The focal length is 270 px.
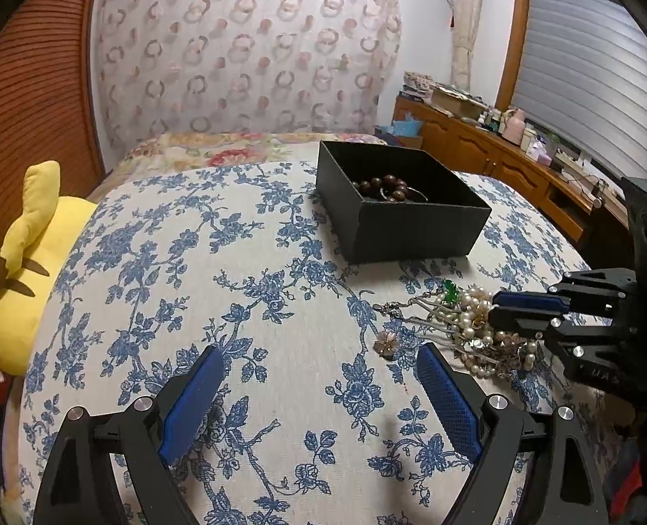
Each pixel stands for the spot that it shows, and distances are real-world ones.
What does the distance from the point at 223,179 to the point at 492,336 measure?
1.020 feet

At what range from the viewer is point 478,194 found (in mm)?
368

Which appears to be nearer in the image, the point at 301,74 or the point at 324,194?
the point at 324,194

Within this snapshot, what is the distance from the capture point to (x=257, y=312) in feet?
0.552

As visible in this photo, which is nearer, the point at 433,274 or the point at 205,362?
the point at 205,362

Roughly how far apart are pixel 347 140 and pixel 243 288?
1.352 meters

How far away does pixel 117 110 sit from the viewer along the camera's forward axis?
132.3 cm

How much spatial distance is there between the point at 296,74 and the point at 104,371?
213.6cm

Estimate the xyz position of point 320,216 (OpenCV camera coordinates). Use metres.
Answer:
(-0.003, -0.043, 0.255)

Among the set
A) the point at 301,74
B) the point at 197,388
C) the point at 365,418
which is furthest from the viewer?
the point at 301,74

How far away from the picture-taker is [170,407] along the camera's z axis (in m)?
0.067

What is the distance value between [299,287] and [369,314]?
0.052 metres

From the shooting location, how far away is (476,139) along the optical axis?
133.5 cm

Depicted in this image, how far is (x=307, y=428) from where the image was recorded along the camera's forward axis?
118 mm

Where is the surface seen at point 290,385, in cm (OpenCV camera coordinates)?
(-1.8, 6.7, 13.5)

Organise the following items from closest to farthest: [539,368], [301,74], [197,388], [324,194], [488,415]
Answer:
[488,415], [197,388], [539,368], [324,194], [301,74]

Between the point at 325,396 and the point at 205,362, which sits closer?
the point at 205,362

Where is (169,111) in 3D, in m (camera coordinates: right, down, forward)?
(-1.120, -1.126, 1.522)

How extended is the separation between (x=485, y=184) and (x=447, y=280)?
316mm

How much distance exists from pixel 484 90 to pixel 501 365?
2.275 m

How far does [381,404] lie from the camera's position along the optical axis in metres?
0.132

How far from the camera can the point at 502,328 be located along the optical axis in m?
0.147

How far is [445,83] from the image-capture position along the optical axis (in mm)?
1772
